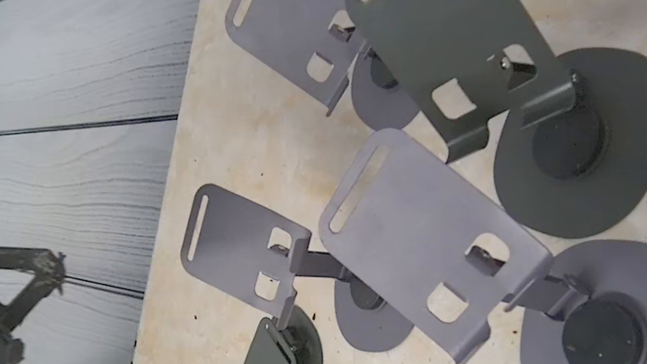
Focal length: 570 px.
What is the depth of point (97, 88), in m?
0.687
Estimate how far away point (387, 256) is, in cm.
23.5
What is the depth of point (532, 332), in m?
0.277
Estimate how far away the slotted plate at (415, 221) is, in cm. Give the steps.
True size ≈ 5.6 cm
Edge pixels: (379, 294), (473, 187)
Size in the image = √((473 - 379)² + (294 - 187)²) = 142 px
Depth = focal length × true size / size in the image = 570 × 5.6 / 142 = 22.5 cm
